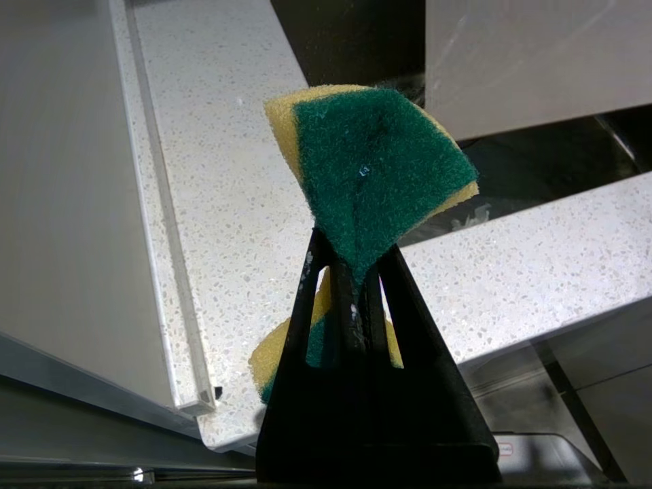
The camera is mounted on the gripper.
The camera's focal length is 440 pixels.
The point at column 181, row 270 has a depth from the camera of 344 mm.
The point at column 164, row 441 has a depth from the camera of 308 mm.
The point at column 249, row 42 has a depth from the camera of 481 mm.
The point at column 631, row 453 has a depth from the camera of 842 mm.
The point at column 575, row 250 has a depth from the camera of 351 mm.
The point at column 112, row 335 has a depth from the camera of 244 mm.
